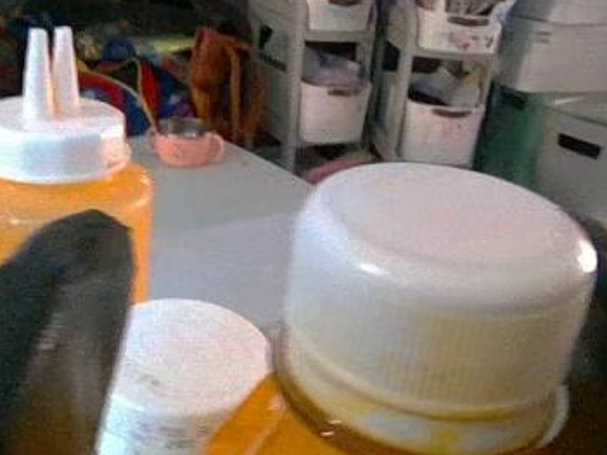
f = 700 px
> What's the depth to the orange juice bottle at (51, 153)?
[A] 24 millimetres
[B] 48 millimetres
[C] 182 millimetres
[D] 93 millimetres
[C] 182 millimetres
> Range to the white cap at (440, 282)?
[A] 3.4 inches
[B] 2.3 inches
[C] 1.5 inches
[B] 2.3 inches
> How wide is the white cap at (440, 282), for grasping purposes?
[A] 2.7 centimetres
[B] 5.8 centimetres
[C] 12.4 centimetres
[A] 2.7 centimetres
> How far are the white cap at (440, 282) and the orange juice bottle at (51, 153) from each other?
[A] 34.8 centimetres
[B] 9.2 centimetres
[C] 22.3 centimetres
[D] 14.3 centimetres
[D] 14.3 centimetres
